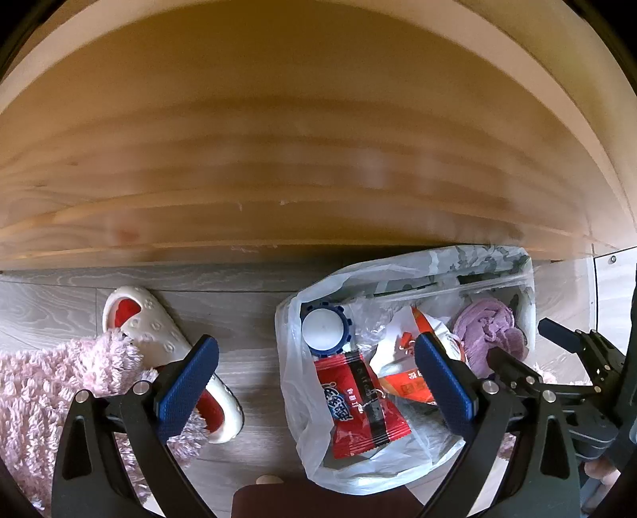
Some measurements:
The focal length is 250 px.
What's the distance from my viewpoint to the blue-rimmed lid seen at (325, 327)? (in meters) Maybe 0.231m.
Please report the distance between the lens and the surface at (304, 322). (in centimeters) Roughly 23.5cm from the viewpoint.
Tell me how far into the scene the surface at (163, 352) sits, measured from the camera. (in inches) Looks like 9.7in.
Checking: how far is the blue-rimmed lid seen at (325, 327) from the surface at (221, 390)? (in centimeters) Around 18.7cm, point to point.
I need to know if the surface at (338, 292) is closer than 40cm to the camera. yes
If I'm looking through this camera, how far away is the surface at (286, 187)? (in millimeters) About 90mm.
